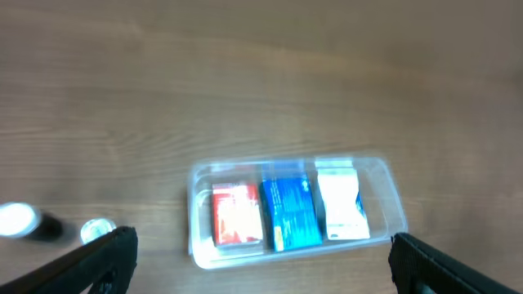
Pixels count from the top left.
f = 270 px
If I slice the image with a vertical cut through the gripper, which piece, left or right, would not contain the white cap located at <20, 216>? right
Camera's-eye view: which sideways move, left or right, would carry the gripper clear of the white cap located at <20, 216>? right
